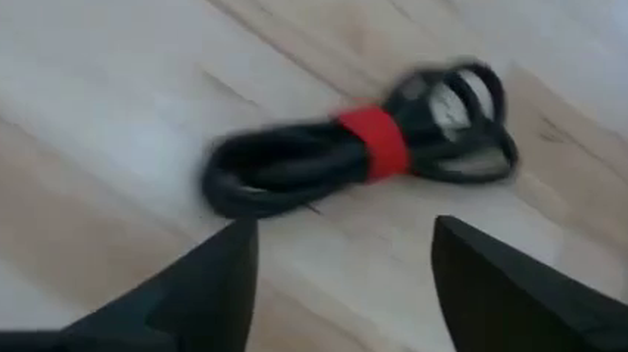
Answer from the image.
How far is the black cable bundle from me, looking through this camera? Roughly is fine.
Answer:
About 15 cm.
